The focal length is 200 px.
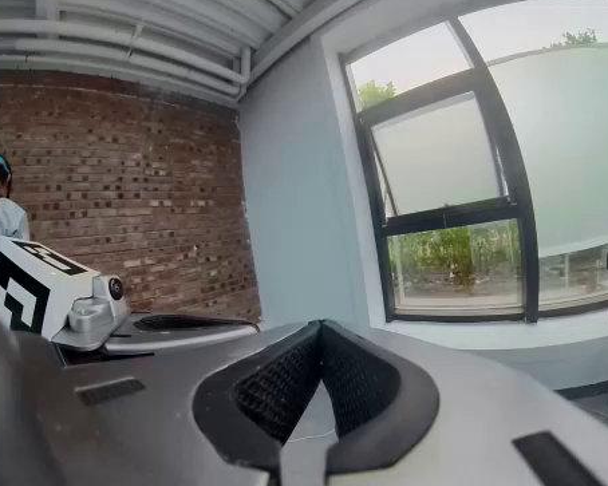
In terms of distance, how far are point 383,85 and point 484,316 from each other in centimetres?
169.4

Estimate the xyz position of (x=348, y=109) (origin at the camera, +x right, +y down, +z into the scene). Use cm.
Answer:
(31.3, -97.3, 126.1)

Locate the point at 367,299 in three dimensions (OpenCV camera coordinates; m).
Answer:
(0.369, 0.336, 1.137)

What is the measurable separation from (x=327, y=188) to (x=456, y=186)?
0.81 meters

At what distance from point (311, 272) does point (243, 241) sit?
771mm

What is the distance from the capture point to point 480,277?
3.217 feet

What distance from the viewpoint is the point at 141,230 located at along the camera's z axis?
1219 mm

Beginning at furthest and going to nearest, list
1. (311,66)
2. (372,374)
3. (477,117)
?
(311,66) > (477,117) > (372,374)

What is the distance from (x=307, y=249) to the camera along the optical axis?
55.31 inches

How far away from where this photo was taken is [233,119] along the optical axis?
1.79 metres

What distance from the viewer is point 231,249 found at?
1.73 m

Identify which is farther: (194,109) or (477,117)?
(194,109)

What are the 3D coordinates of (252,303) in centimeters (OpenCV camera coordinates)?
(-48.0, 55.9, 183.8)

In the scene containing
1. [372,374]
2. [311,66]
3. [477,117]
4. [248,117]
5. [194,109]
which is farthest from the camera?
[248,117]

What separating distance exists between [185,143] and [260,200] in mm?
799

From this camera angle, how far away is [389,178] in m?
1.30

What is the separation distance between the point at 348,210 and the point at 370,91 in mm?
965

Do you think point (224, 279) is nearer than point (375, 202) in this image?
No

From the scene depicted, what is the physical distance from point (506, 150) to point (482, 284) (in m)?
0.81

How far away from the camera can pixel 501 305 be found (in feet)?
2.93

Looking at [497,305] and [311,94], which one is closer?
[497,305]

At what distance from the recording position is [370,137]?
128.3 cm

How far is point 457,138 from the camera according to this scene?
0.94 m
